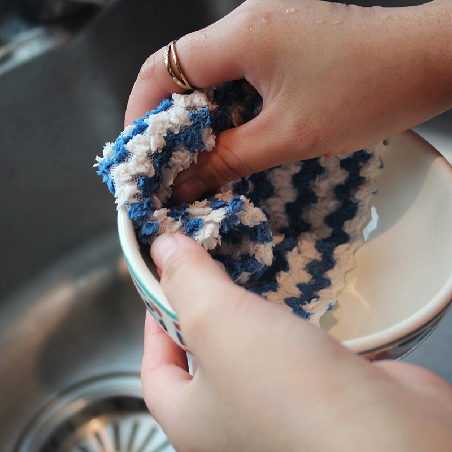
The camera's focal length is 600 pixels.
Query: Determine whether the surface at <296, 385> or the surface at <370, 17> is closer to the camera. Reply in plain English.
Result: The surface at <296, 385> is nearer the lens.
Query: Give me the depth of the gold ring at <170, 69>. [cm] Reply in plain English.
Result: The camera is 23.9cm from the gold ring at <170, 69>.
Query: How far is the surface at <325, 199> from the gold ring at <170, 69> in cm? Reply in plain English.
Result: 9.9cm or so.
Query: Could you tell me how far apart the surface at <237, 111> and the surface at <370, 17> really are in cm? Reply in plain English.
Result: Somewhere around 6.5cm.
Query: Camera distance of the surface at <237, 111> in cm? Reply in plain English.
Result: 25.5cm, roughly.
Query: the depth at the surface at <325, 199> in cm? Reply in plain English.
Result: Somewhere near 28.8cm.
